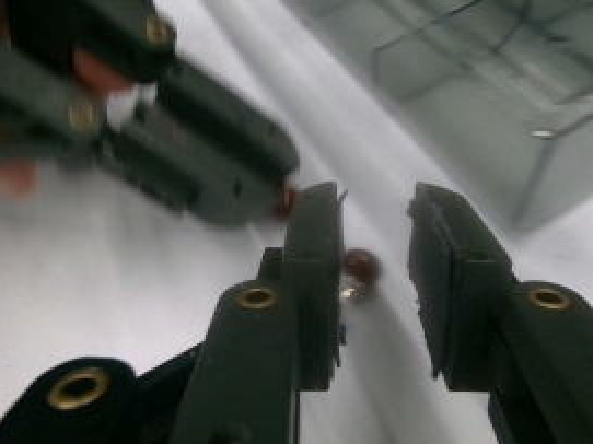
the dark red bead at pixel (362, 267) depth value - 123 millimetres
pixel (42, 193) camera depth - 159 millimetres
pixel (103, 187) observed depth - 156 millimetres
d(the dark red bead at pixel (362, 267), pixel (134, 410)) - 75 millimetres
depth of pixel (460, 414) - 103 millimetres
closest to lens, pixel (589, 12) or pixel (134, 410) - pixel (134, 410)
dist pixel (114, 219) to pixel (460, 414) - 110 millimetres
